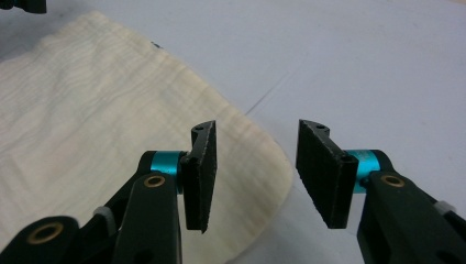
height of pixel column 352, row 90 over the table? 0.0 centimeters
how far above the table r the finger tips 3.5 centimeters
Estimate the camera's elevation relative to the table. 13.4 centimeters
